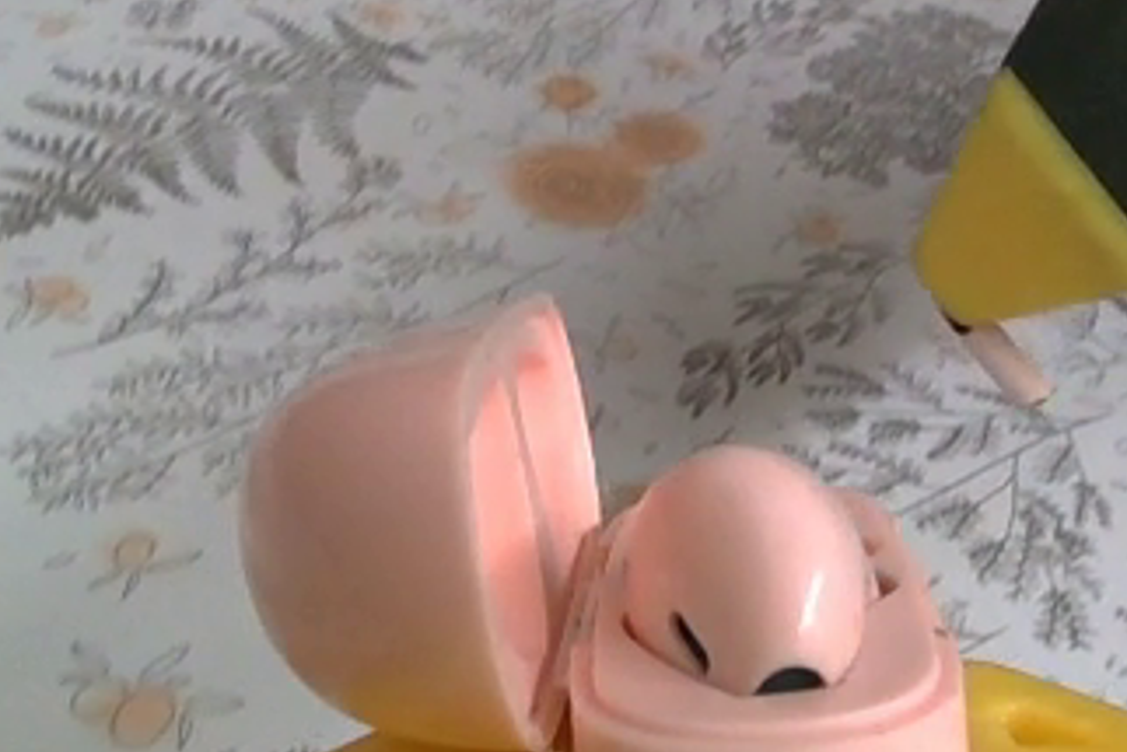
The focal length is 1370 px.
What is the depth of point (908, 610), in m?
0.073
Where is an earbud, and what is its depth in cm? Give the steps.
Location: (747, 557)
Edge pixels: (624, 571), (869, 571)
Span in the image = 869 - 624 = 245 px
Real span ~ 1.3 cm
Depth = focal length * real span / span in the image = 1370 * 1.3 / 245 = 7.3 cm
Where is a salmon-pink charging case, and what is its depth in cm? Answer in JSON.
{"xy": [435, 564], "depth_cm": 6.2}
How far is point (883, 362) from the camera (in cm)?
39.1
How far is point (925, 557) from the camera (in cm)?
33.4
